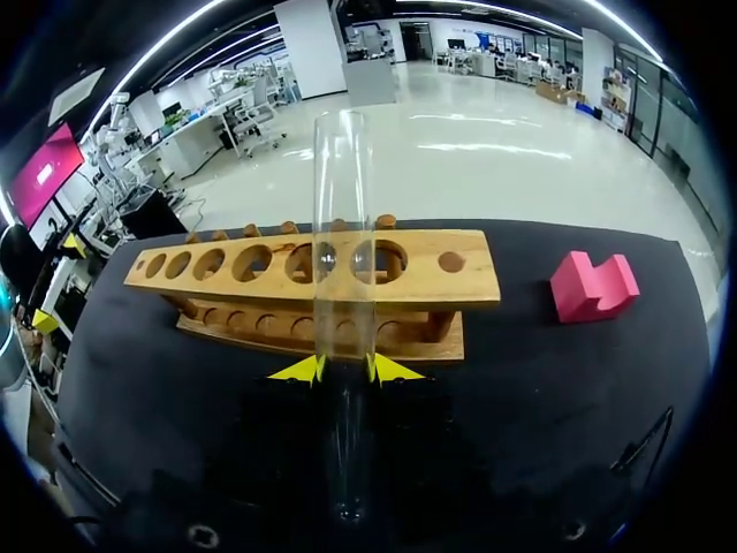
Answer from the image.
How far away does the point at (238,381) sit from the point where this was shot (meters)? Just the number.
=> 0.152
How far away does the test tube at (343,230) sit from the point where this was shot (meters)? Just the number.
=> 0.082
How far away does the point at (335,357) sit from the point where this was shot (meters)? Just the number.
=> 0.082
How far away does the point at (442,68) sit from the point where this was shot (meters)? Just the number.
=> 3.753
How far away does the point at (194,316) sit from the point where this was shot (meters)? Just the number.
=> 0.182
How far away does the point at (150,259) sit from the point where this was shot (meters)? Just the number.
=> 0.133
